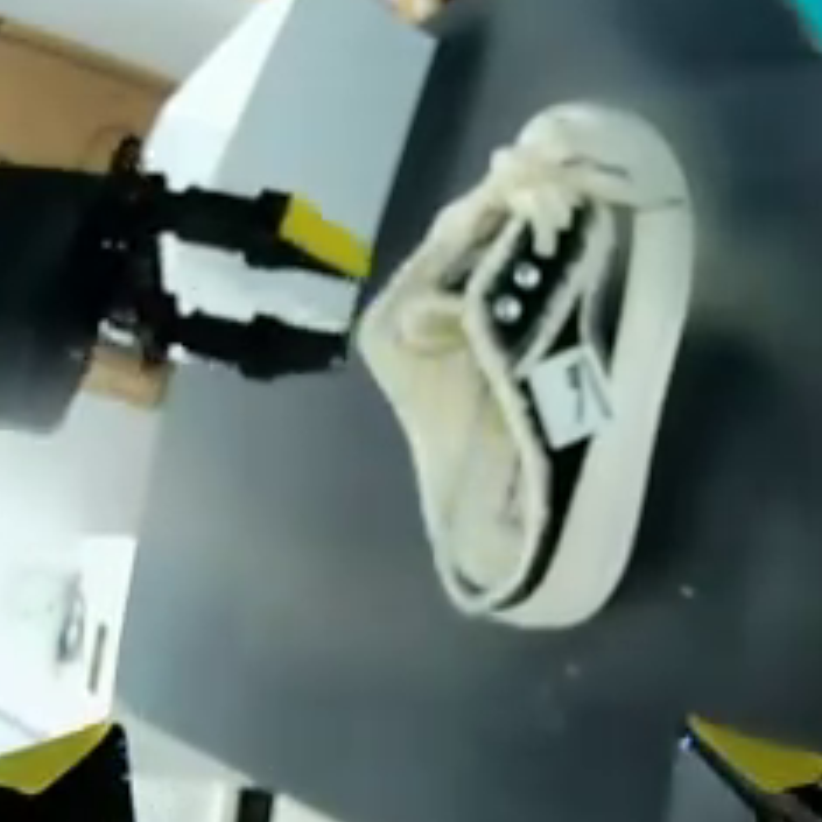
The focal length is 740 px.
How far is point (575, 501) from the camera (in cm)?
29.4
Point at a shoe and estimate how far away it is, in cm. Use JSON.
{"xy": [519, 344], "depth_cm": 27.9}
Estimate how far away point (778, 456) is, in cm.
26.1
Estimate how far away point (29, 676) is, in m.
1.478
